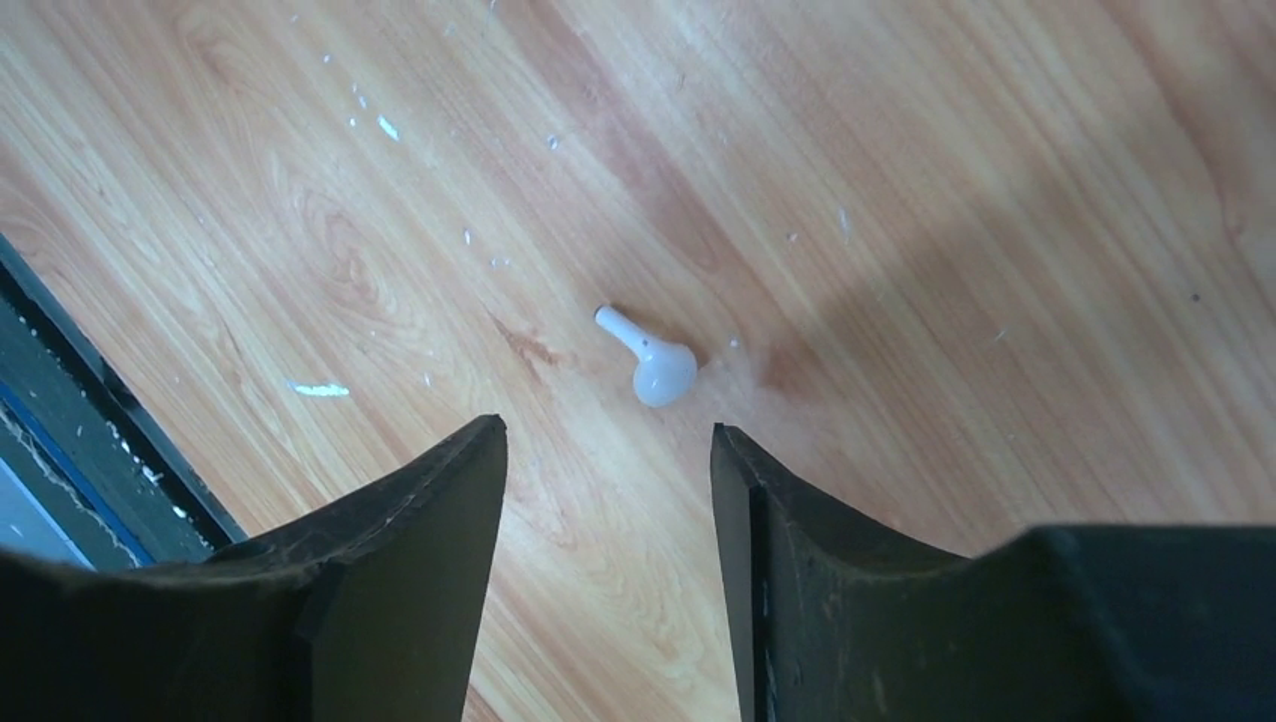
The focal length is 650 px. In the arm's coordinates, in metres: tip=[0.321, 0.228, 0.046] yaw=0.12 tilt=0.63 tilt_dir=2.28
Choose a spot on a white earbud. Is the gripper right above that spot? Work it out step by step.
White earbud: pixel (659, 369)
Spot straight below the gripper: (652, 386)
Error right in the picture ≈ 0.002 m
Error up in the picture ≈ 0.006 m
Picture right, in the arm's axes = (cos(yaw), sin(yaw)) = (cos(0.12), sin(0.12)) = (0.993, 0.120)
Picture up, in the arm's axes = (-sin(yaw), cos(yaw)) = (-0.120, 0.993)
Move = error right × picture right + error up × picture up = 0.002 × (0.993, 0.120) + 0.006 × (-0.120, 0.993) = (0.001, 0.006) m
Goal = tip + move = (0.321, 0.228) + (0.001, 0.006) = (0.322, 0.234) m
Length of the move = √(0.001² + 0.006²) = 0.006 m
Lined up (within 0.02 m)? 0.006 < 0.02, so yes
